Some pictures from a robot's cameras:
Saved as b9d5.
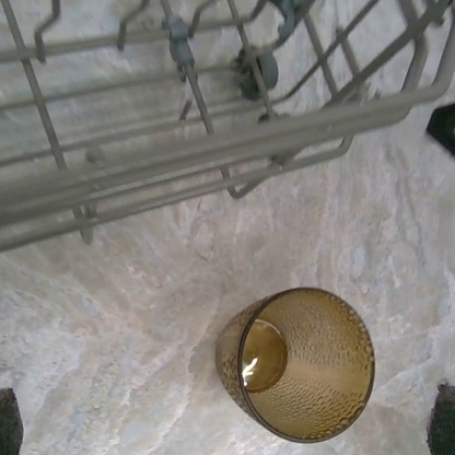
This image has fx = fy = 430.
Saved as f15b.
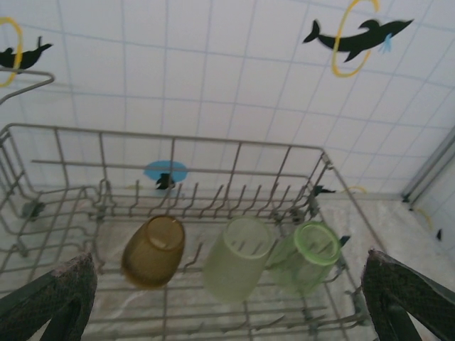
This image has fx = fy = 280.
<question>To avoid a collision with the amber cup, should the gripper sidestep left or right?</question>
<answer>right</answer>
